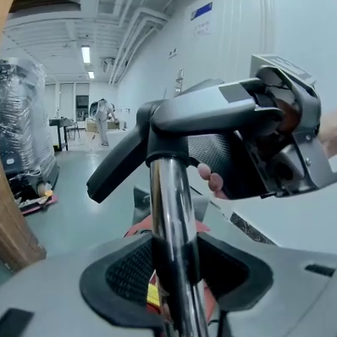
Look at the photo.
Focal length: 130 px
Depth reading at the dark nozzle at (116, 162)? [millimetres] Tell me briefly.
I'd estimate 128 mm.
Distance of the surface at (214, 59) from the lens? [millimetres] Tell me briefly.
Depth: 785 mm.
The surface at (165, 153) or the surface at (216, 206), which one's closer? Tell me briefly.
The surface at (165, 153) is nearer.
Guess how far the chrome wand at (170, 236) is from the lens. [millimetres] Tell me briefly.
I'd estimate 80 mm.
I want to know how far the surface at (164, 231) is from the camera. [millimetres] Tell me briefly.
It's 82 mm away.
